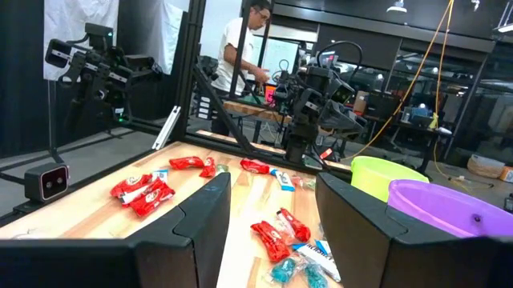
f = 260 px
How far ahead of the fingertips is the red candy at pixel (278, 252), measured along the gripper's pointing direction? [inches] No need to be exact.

Around 8 inches

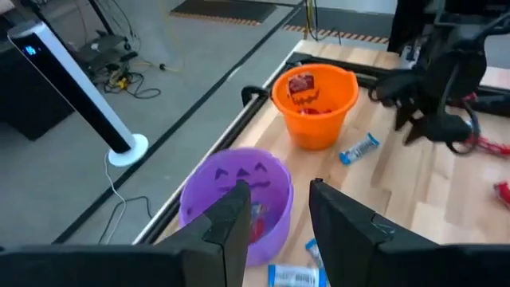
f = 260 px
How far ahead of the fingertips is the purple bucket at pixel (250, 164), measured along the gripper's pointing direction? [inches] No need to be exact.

Around 13 inches

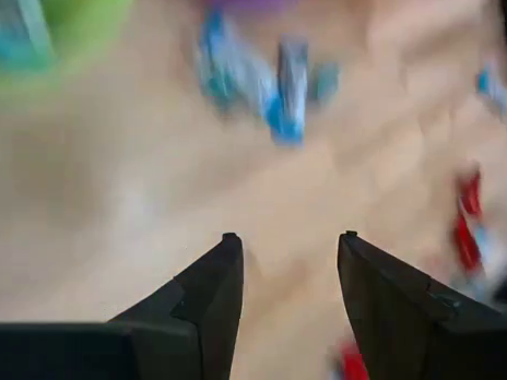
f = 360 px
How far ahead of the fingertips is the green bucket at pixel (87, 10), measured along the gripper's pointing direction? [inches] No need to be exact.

Around 7 inches

